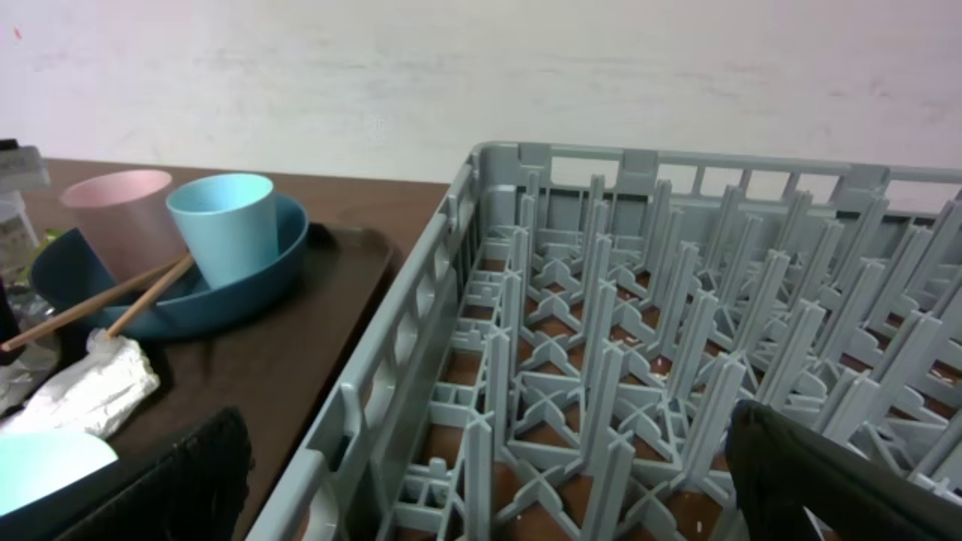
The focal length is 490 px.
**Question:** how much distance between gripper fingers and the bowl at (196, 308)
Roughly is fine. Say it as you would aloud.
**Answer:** Twelve inches.

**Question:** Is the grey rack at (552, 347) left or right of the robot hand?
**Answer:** Right.

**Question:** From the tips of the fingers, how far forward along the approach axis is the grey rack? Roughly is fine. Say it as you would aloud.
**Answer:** Eight inches.

